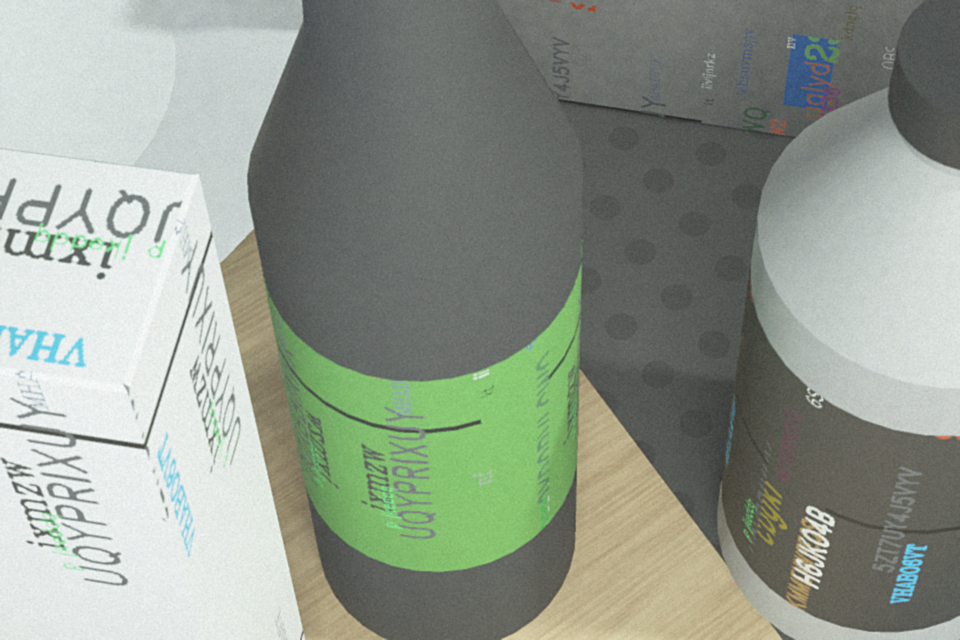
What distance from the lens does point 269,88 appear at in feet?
1.809

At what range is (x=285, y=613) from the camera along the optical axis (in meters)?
0.433

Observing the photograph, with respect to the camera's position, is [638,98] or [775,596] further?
[638,98]

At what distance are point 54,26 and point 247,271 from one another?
98 mm

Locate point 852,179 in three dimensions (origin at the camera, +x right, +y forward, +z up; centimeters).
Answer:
(6.6, 37.3, 2.5)

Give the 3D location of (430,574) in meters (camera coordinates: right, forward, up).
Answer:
(-0.010, 0.444, -0.053)

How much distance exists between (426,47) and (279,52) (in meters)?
0.237

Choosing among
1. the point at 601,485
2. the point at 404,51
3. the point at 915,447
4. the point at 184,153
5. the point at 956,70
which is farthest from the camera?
the point at 184,153

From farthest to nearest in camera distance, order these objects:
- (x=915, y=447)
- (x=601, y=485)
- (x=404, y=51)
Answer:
1. (x=601, y=485)
2. (x=915, y=447)
3. (x=404, y=51)

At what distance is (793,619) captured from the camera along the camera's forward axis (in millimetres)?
468

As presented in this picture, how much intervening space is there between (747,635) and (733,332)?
0.266 ft

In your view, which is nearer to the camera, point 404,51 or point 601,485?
point 404,51

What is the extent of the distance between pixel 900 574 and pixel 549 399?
0.087 metres

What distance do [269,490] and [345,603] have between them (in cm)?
8.4

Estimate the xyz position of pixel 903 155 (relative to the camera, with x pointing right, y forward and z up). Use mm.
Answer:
(73, 364, 28)

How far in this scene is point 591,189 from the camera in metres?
0.546

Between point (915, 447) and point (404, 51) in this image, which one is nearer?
point (404, 51)

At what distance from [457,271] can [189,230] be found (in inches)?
2.18

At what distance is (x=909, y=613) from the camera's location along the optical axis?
1.479 ft

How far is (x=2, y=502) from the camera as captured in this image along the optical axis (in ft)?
1.103

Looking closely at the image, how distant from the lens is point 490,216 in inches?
13.93

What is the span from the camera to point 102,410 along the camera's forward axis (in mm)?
305

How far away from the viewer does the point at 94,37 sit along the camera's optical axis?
0.574 meters
